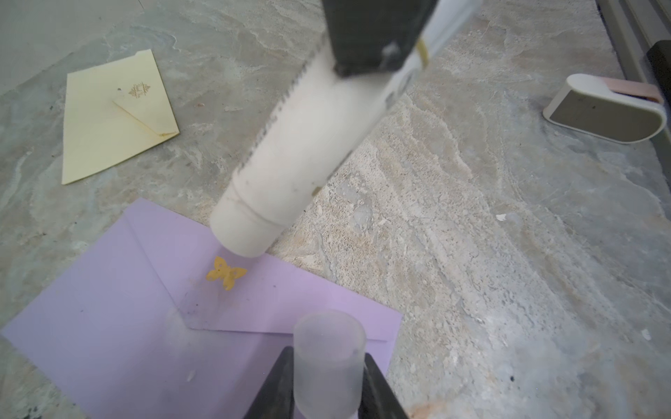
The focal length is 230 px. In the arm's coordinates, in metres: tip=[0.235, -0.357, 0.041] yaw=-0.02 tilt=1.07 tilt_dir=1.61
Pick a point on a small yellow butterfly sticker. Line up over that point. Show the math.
Small yellow butterfly sticker: pixel (226, 272)
Spot straight below the gripper: (328, 367)
Error right in the image ≈ -0.067 m
Error up in the image ≈ 0.052 m
Image right, in the arm's axes = (cos(yaw), sin(yaw)) = (cos(-0.02), sin(-0.02)) = (1.000, -0.020)
Image up, in the arm's axes = (-sin(yaw), cos(yaw)) = (0.020, 1.000)
Move = error right · image right + error up · image up = -0.067 · (1.000, -0.020) + 0.052 · (0.020, 1.000) = (-0.066, 0.053) m
Target = tip + move = (0.235, -0.357) + (-0.066, 0.053) = (0.169, -0.304) m
Distance to move = √((-0.066)² + 0.053²) = 0.085 m
Lined up before the move (within 0.02 m)? 0.085 ≥ 0.02, so no
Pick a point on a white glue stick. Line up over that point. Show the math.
White glue stick: pixel (301, 152)
Spot straight below the gripper: (328, 367)
Error right in the image ≈ 0.001 m
Error up in the image ≈ 0.039 m
Image right, in the arm's axes = (cos(yaw), sin(yaw)) = (cos(-0.02), sin(-0.02)) = (1.000, -0.020)
Image up, in the arm's axes = (-sin(yaw), cos(yaw)) = (0.020, 1.000)
Move = error right · image right + error up · image up = 0.001 · (1.000, -0.020) + 0.039 · (0.020, 1.000) = (0.002, 0.039) m
Target = tip + move = (0.235, -0.357) + (0.002, 0.039) = (0.237, -0.318) m
Distance to move = √(0.002² + 0.039²) = 0.039 m
Lined up before the move (within 0.02 m)? 0.039 ≥ 0.02, so no
